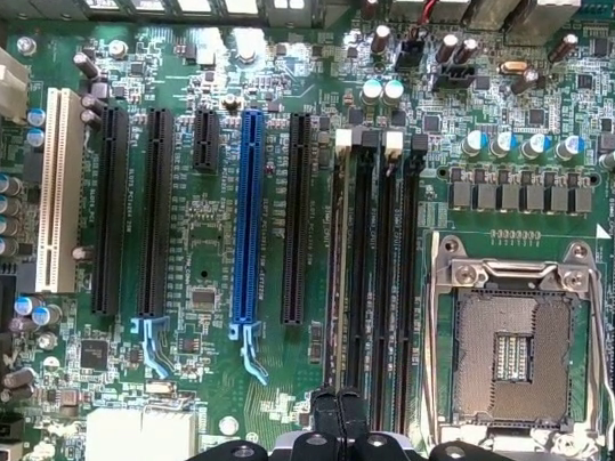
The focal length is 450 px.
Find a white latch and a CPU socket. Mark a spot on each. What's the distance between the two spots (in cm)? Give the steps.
White latch: pixel (344, 139), depth ≈ 17.9 cm
CPU socket: pixel (518, 344), depth ≈ 19.2 cm
Offset across the image ≈ 11.3 cm
Depth offset = 19.2 − 17.9 = 1.3 cm
Distance = √(offset across the image² + depth offset²) = √(11.3² + 1.3²) = 11.4 cm
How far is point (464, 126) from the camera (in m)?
0.196
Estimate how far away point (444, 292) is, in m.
0.192
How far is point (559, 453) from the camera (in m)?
0.188
